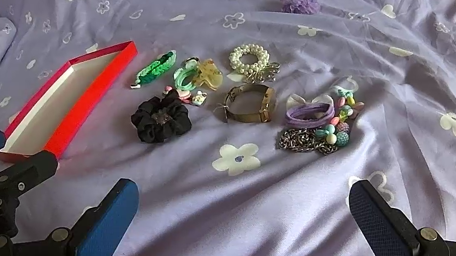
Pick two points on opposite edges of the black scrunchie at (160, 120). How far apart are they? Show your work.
Physical size ≈ 5.9 cm
Opposite edges: (136, 130), (186, 107)
Size in the image = √((186 − 136)² + (130 − 107)²) = 55 px
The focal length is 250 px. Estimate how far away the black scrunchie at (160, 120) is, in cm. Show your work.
Depth = focal length × physical size / size in the image = 250 × 5.9 / 55 = 26.8 cm
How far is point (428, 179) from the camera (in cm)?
17.0
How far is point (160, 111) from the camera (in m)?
0.282
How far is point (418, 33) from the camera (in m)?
0.445
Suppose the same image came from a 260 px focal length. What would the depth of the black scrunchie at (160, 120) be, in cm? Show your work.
Depth = focal length × physical size / size in the image = 260 × 5.9 / 55 = 27.9 cm
